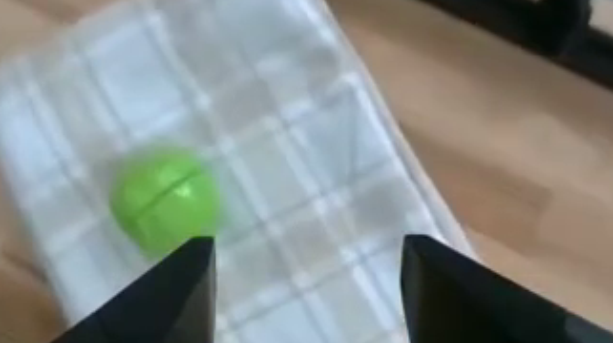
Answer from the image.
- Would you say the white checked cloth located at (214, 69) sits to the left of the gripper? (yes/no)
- Yes.
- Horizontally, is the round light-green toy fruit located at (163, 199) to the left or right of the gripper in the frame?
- Left.
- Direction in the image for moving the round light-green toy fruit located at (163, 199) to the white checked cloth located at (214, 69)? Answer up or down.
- Up.
